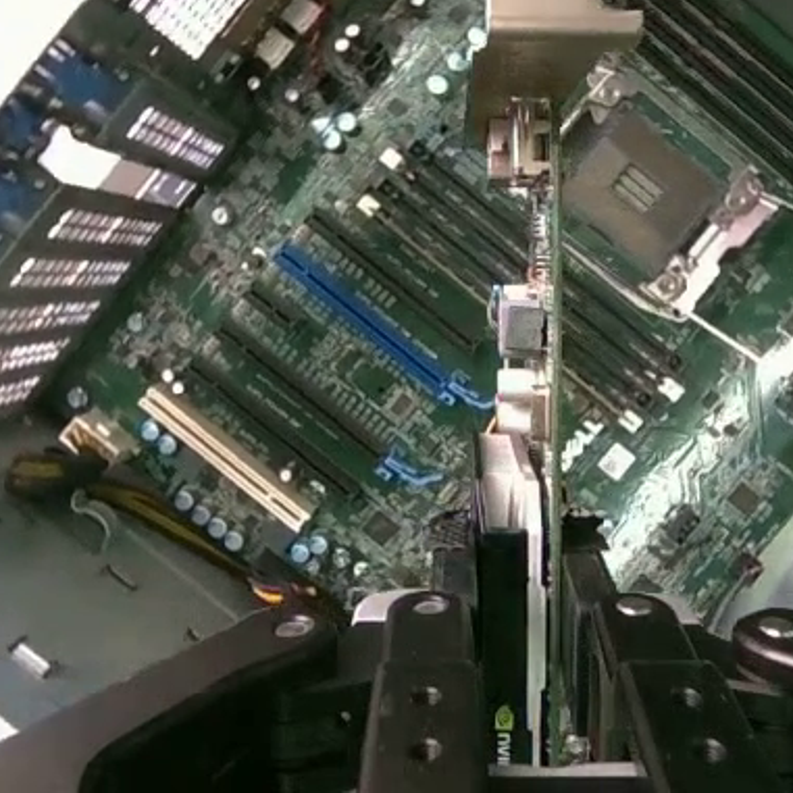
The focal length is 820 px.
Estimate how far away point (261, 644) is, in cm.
9.6
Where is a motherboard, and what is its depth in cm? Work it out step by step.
Pixel: (296, 367)
Endpoints: (295, 567), (750, 9)
Size in the image = √((750 − 295)² + (567 − 9)²) = 720 px
Real size ≈ 30.6 cm
Distance from the camera = focal length × real size / size in the image = 820 × 30.6 / 720 = 34.9 cm
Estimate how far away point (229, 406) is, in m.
0.34
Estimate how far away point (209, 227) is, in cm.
34.9
